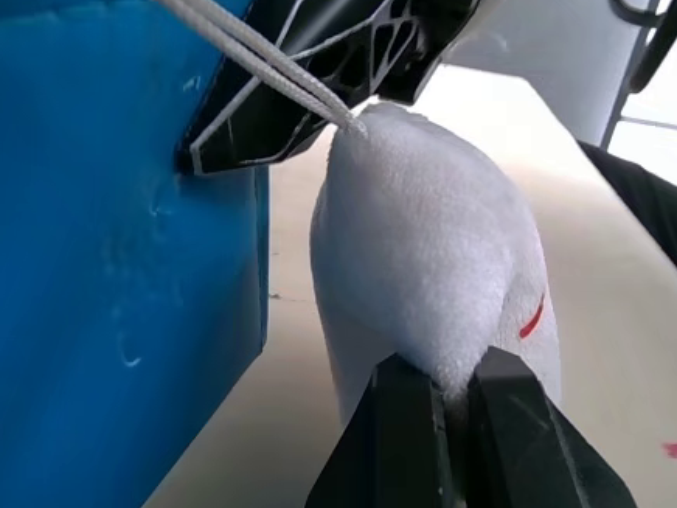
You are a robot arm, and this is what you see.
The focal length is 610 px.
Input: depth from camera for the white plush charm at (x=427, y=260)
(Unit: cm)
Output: 8.1 centimetres
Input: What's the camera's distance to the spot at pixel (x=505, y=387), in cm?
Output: 7.1 centimetres
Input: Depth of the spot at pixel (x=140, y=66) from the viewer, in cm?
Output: 7.1 centimetres
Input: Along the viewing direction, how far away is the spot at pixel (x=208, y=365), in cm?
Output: 11.3 centimetres
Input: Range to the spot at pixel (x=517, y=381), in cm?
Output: 7.2 centimetres
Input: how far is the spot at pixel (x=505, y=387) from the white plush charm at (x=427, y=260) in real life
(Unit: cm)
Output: 2.0 centimetres
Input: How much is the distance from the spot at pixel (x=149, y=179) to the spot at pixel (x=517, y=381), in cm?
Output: 5.2 centimetres
